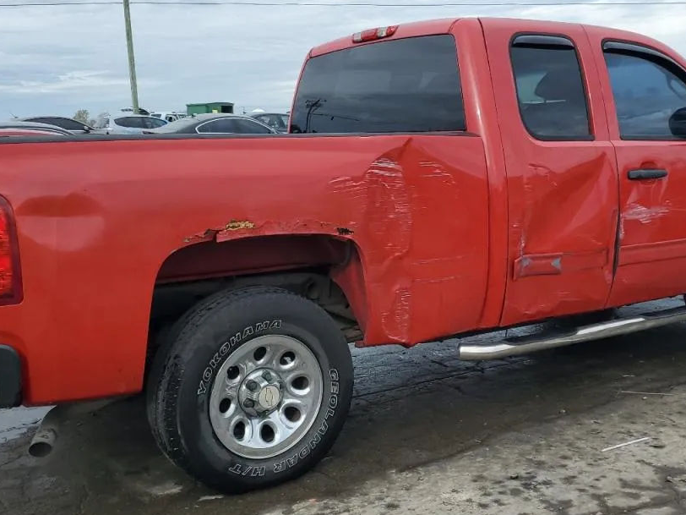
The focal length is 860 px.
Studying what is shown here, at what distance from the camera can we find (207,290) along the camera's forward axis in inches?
147

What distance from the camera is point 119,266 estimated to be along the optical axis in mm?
3154

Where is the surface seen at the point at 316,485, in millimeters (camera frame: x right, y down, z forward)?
(-116, 995, 3721)

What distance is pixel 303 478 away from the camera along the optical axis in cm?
379

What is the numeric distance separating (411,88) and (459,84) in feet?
1.08

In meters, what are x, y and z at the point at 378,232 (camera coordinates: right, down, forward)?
(0.15, -0.11, 3.69)

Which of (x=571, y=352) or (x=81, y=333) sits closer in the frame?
(x=81, y=333)

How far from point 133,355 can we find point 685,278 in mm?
3273

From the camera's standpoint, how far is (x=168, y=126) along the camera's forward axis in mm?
15579

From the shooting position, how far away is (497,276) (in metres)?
4.07

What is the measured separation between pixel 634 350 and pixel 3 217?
4.43 metres

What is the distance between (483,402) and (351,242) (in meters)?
1.58

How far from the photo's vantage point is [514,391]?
505cm

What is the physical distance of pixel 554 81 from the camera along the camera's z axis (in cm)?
442

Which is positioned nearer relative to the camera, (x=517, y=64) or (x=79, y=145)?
(x=79, y=145)

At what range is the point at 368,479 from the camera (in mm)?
3779

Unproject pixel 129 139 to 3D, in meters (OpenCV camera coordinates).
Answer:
(-0.79, -0.43, 3.19)

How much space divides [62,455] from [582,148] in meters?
3.00

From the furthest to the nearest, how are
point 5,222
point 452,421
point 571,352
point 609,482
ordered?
point 571,352 > point 452,421 > point 609,482 > point 5,222

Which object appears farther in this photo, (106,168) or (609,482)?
(609,482)

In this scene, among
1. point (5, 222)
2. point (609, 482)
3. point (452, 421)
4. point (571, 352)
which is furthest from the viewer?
point (571, 352)

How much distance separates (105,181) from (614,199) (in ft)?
8.68

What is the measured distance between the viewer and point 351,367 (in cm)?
377
